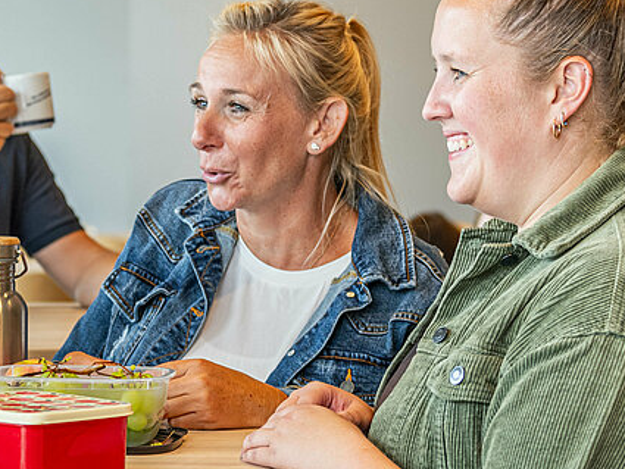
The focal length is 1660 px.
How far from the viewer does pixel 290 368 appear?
2.13 meters

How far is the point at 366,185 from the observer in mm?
2290

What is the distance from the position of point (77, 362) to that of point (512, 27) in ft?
2.20

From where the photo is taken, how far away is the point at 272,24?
231cm

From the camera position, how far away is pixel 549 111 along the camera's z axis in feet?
5.47

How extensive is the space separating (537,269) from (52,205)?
2.00 metres

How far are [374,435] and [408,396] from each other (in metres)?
0.06

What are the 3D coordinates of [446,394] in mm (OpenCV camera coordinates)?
(130, 156, 1613)

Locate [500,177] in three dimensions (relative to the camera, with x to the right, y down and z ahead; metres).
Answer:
(0.19, -0.06, 1.70)

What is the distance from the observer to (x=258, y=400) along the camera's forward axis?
201cm

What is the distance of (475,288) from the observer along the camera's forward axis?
171cm

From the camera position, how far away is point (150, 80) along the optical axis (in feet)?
33.3

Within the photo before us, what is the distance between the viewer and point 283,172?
2248 mm

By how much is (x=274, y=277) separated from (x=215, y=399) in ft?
1.08

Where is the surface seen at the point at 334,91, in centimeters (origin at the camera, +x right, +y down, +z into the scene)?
(3, -20, 230)

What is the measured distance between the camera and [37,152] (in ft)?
11.6
